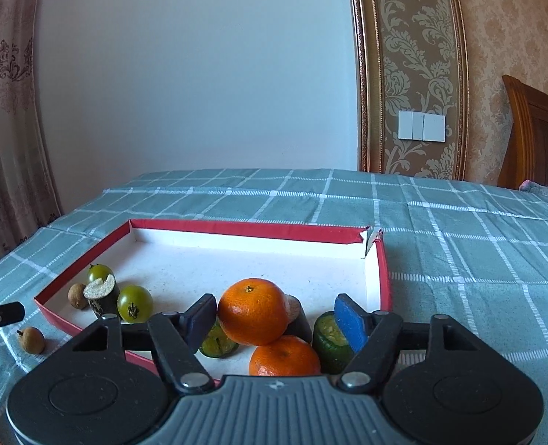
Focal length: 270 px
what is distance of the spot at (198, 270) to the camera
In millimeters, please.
From the viewpoint of this photo, the spot at (198, 270) is 284 mm away.
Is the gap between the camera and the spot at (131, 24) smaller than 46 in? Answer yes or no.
yes
